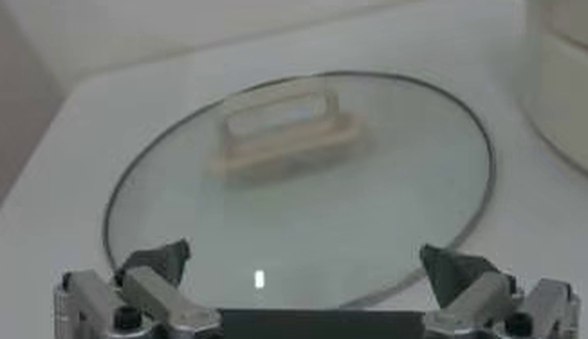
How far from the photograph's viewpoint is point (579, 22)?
314 millimetres

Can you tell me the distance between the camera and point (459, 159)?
41.3 cm

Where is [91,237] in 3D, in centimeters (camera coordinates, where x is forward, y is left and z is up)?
(44.0, 14.9, -4.9)

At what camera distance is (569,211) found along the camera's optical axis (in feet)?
1.159

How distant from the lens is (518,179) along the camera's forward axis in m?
0.385

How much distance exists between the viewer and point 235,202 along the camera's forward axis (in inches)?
16.98

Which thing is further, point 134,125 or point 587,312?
point 134,125

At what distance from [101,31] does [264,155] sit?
350 mm

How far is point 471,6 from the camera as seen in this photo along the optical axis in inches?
23.57

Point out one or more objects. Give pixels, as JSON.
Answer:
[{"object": "glass cover", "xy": [300, 188]}]

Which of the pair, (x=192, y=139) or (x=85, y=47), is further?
(x=85, y=47)

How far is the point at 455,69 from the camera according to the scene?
0.511 m

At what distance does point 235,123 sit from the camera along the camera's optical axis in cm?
41.7

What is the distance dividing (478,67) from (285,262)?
0.824ft

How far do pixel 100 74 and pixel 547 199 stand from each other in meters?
0.508

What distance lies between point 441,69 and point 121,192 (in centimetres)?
28.9

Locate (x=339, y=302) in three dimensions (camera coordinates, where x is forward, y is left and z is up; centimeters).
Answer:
(34.3, -2.6, -7.4)

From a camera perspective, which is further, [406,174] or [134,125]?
[134,125]
